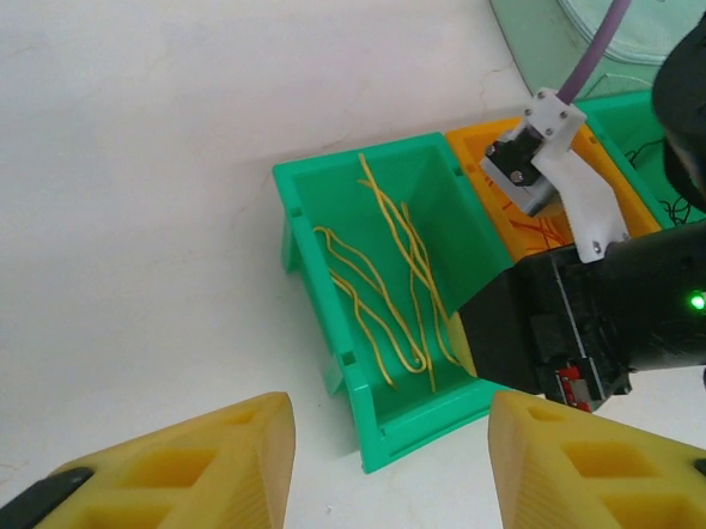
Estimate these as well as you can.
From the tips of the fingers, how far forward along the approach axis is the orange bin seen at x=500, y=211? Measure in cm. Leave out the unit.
21.1
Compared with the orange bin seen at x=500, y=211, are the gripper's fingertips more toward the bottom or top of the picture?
bottom
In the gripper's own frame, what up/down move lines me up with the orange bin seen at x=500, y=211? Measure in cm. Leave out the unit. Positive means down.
4.1
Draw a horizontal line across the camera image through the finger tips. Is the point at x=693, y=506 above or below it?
below
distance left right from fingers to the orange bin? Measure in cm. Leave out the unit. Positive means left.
-7.2
